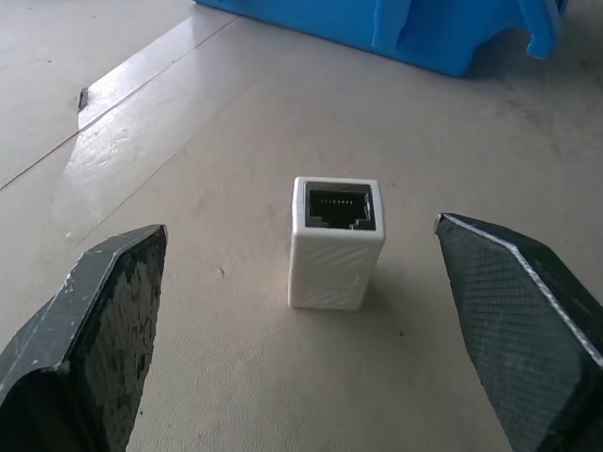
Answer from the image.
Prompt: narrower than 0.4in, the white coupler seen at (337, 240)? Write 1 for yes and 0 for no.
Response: 0

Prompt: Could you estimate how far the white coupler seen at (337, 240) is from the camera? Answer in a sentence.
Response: The range from the camera to the white coupler seen at (337, 240) is 9.9cm.

